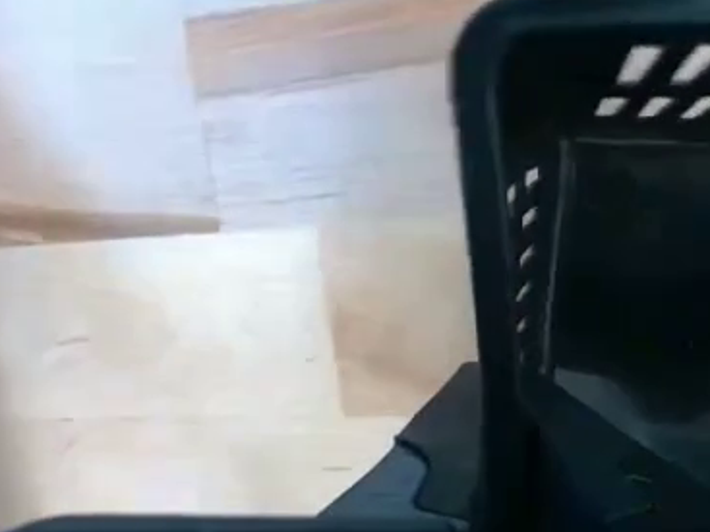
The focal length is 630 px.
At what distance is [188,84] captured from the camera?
0.154 m

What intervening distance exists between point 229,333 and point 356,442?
0.043 metres

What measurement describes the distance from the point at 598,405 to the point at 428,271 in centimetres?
5.2

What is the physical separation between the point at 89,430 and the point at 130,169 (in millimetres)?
78

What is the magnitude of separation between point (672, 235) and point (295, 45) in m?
0.094

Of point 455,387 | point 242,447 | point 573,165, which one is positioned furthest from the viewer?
point 242,447

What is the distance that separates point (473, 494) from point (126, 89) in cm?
13.5

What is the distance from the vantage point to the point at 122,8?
155 mm

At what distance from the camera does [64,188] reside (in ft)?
0.563

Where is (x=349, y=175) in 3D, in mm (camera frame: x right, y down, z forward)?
(-1, -21, 147)

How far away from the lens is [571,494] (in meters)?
0.064

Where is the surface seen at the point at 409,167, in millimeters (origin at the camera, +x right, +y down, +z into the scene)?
(13, -22, 142)

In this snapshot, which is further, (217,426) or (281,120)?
(217,426)

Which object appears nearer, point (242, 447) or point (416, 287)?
point (416, 287)

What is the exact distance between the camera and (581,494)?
61 millimetres

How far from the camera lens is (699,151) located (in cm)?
12.6

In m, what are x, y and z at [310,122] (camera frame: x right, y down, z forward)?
(-0.010, -0.032, 0.147)

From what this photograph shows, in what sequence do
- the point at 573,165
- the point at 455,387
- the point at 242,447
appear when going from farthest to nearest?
1. the point at 242,447
2. the point at 573,165
3. the point at 455,387

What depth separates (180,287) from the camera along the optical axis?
169mm

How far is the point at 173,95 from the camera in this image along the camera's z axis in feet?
0.512

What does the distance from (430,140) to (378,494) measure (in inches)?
3.66

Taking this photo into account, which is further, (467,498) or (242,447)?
(242,447)

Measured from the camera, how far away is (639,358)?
0.140 m
